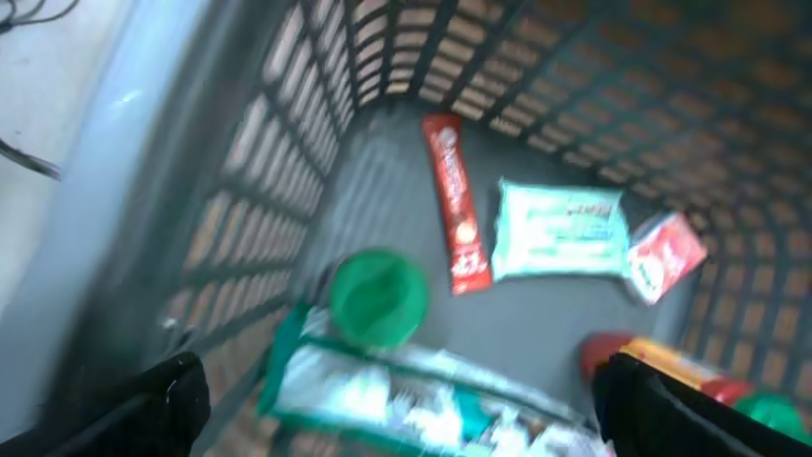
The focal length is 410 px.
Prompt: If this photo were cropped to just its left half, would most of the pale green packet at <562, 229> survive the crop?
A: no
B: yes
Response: A

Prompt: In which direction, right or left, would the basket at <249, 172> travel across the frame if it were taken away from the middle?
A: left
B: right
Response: A

